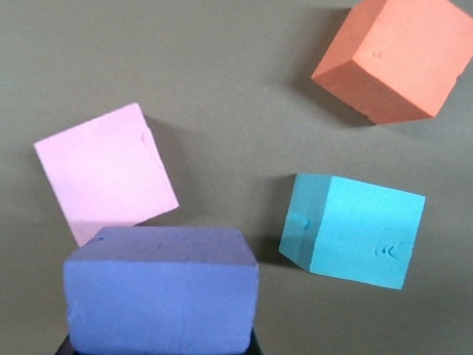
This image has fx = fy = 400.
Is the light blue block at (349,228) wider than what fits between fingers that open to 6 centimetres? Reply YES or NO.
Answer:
YES.
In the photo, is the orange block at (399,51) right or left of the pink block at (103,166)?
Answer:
right
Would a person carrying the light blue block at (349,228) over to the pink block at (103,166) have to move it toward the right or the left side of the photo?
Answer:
left
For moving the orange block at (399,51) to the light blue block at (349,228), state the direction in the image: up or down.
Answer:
down
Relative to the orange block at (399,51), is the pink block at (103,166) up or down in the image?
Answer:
down
